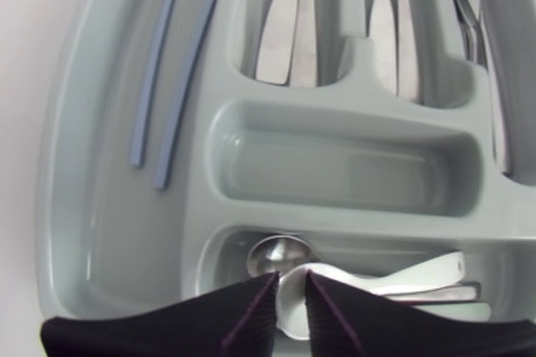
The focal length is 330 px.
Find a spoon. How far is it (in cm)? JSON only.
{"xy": [281, 257], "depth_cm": 14.2}
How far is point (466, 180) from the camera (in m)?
0.145
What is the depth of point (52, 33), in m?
0.174
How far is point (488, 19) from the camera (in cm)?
18.8
